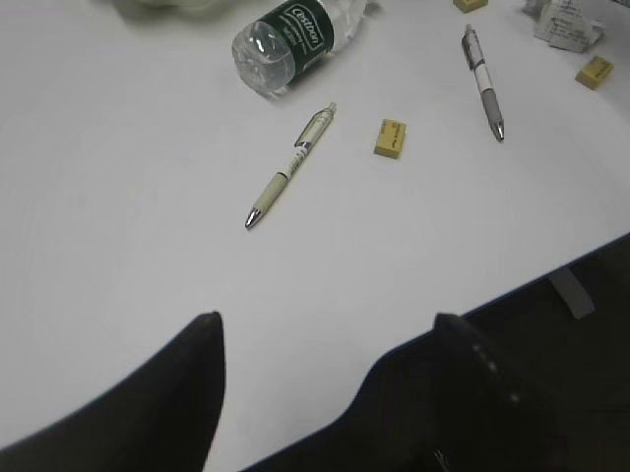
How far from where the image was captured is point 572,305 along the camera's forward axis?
1.086 meters

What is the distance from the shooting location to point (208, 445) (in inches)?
4.22

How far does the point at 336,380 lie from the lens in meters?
0.327

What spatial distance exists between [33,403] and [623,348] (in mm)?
1138

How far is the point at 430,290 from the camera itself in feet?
1.181

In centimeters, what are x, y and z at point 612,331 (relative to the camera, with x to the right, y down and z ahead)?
(65.3, 25.0, 107.2)

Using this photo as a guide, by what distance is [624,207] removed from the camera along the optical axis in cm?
40.2

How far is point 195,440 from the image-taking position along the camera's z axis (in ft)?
0.321

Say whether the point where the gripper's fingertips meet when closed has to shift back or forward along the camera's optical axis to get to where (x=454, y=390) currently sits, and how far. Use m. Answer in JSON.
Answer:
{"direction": "back", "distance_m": 0.020}

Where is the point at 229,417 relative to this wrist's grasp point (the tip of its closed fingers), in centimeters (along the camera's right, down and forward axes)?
(-5.7, 9.7, 19.3)

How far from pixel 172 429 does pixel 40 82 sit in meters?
0.458

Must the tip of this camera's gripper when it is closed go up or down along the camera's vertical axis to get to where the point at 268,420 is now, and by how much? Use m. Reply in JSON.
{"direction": "down", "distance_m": 0.099}

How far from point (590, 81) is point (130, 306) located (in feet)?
1.479

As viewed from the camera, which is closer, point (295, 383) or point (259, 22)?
point (295, 383)

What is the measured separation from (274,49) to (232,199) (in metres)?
0.134

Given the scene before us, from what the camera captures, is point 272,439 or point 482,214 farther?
point 482,214

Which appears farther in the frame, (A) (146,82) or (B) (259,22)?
(A) (146,82)

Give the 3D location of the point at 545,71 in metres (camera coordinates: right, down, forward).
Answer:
(0.224, -0.143, 0.475)

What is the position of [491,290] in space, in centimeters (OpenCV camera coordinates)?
(13.1, 5.4, 36.2)

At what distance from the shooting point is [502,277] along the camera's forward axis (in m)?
0.367

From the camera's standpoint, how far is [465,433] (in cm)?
9.6

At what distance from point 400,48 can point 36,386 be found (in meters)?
0.420

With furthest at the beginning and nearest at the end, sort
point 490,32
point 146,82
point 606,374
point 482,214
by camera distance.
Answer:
1. point 606,374
2. point 490,32
3. point 146,82
4. point 482,214

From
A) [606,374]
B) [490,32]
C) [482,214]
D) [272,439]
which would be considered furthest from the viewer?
[606,374]

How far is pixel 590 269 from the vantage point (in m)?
1.134

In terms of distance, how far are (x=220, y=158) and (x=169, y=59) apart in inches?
5.12

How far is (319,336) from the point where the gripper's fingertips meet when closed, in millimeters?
226
